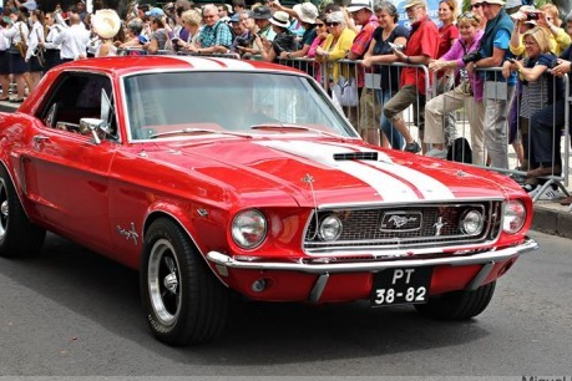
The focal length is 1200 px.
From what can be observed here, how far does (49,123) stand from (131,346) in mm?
2576

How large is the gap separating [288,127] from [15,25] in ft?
59.7

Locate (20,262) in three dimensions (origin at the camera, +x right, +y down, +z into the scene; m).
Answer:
(-1.92, 0.52, 8.74)

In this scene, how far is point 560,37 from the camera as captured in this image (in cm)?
1297

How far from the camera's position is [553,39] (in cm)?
1225

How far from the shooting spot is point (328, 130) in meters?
7.67

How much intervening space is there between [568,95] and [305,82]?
3948mm

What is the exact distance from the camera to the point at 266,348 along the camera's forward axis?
6420 mm

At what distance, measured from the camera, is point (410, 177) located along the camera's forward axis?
6403mm

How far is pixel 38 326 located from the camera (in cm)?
689

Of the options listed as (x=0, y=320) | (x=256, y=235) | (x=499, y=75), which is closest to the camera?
(x=256, y=235)

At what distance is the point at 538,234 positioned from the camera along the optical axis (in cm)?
1074

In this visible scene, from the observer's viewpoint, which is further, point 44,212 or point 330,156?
point 44,212

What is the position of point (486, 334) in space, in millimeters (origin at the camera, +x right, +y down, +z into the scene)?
(1141, 819, 6827)

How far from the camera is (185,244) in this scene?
20.2 feet

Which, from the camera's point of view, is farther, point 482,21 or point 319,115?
point 482,21

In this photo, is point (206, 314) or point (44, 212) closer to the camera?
point (206, 314)

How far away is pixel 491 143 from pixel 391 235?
6179 millimetres

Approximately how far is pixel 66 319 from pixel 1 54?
19.2 m

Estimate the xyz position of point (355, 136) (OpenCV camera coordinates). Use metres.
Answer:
(0.45, -0.35, 7.70)

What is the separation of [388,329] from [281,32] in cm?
963

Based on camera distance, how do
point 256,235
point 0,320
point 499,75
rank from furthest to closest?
point 499,75 → point 0,320 → point 256,235

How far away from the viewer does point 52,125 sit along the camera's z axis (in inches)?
333
